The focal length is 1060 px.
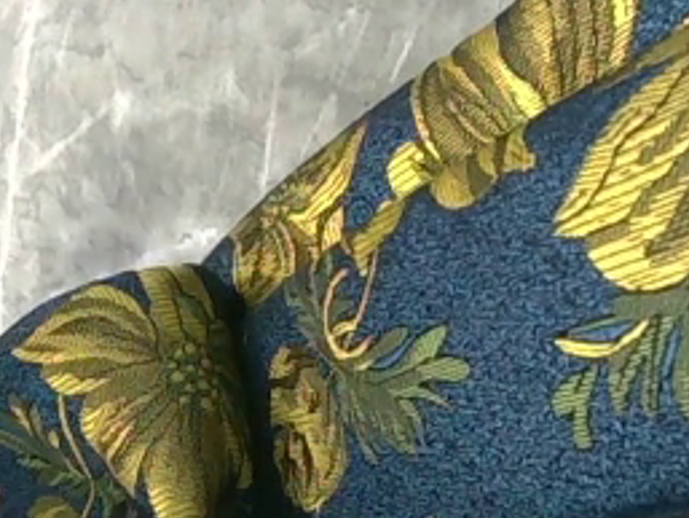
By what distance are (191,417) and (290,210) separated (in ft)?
0.09

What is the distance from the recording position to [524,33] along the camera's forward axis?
0.10 m

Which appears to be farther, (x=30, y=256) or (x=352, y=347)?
(x=30, y=256)

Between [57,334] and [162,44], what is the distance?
5.7cm

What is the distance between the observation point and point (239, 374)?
13.7cm

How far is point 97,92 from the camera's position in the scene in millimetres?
192

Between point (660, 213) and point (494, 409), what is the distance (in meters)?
0.02

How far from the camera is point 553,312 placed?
9.1 cm

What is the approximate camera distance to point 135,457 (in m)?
0.13

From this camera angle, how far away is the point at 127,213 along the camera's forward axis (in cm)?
18.8

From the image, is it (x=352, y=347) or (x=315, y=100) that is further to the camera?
(x=315, y=100)

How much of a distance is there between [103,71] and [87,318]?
68 mm

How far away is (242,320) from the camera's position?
0.14m

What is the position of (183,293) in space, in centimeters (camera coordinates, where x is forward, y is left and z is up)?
(13.8, 2.1, -0.5)

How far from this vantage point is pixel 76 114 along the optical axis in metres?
0.20

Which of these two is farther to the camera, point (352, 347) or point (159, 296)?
point (159, 296)

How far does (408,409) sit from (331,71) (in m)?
0.05

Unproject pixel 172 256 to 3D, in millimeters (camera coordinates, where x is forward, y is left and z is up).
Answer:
(175, 29, 0)

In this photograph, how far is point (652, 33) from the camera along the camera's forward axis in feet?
0.29

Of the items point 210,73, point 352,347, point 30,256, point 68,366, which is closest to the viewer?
point 352,347

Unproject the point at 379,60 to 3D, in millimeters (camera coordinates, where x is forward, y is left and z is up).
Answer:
(129, -4, 23)

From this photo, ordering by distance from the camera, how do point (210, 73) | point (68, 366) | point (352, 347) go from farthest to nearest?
1. point (210, 73)
2. point (68, 366)
3. point (352, 347)

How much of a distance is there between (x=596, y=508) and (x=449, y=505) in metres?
0.02
